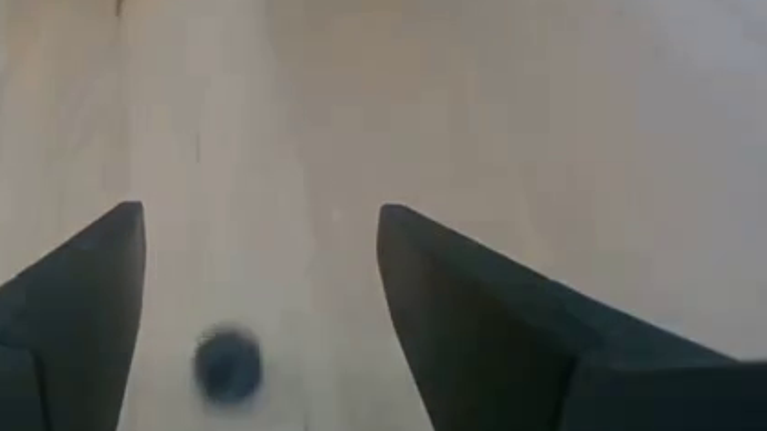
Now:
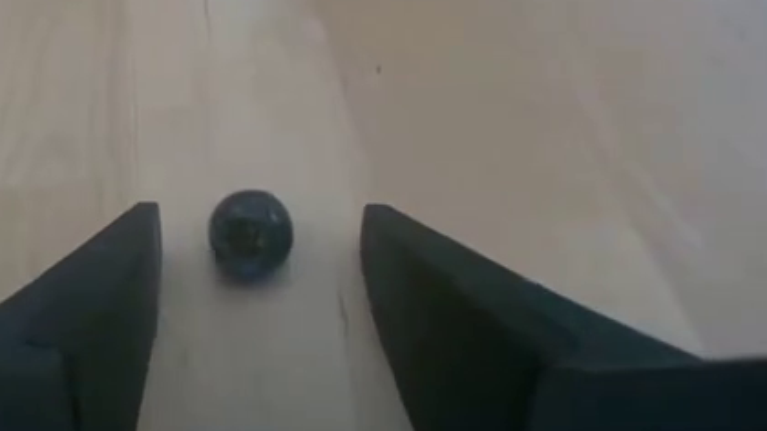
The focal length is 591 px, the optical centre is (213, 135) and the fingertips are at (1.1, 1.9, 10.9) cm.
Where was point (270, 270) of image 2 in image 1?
[243, 397]
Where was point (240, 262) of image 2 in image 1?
[218, 389]
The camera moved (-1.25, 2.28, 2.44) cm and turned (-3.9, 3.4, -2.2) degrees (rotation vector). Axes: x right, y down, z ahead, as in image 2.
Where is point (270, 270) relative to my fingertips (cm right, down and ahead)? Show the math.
Same point in image 1: (243, 397)
Lens distortion: small
Without the rotation = (243, 397) rotated by (3.9, -3.4, 2.2) degrees = (199, 350)
Disparity in y = 350 - 270 = 80 px
Pixels from centre = 350 - 135 = 215 px
Depth = (focal length · move down - pixels from centre · move ahead) / disparity = (591 · 2.28 - 215 · 2.44) / 80 = (1347.48 - 524.6) / 80 = 822.88 / 80 = 10.3 cm
Right of the camera = (x - centre x) · depth / focal length = (270 - 213) · 10.3 / 591 = 1.0 cm
Down from the camera = (y - centre y) · depth / focal length = (270 - 135) · 10.3 / 591 = 2.4 cm
From the fingertips = (right, down, depth) - fingertips = (1.0, 2.4, 10.3) - (1.1, 1.9, 10.9) = (-0.1, 0.5, -0.6) cm
Between the fingers? yes
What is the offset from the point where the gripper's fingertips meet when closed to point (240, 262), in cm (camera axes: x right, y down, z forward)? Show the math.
Same point in image 1: (218, 389)
Lens distortion: small
Without the rotation = (218, 389) rotated by (3.9, -3.4, 2.2) degrees = (174, 342)
Disparity in y = 342 - 262 = 80 px
Pixels from centre = 342 - 135 = 207 px
Depth = (focal length · move down - pixels from centre · move ahead) / disparity = (591 · 2.28 - 207 · 2.44) / 80 = (1347.48 - 505.08) / 80 = 842.4 / 80 = 10.5 cm
Right of the camera = (x - centre x) · depth / focal length = (240 - 213) · 10.5 / 591 = 0.5 cm
Down from the camera = (y - centre y) · depth / focal length = (262 - 135) · 10.5 / 591 = 2.3 cm
From the fingertips = (right, down, depth) - fingertips = (0.5, 2.3, 10.5) - (1.1, 1.9, 10.9) = (-0.6, 0.4, -0.4) cm
Between the fingers? yes
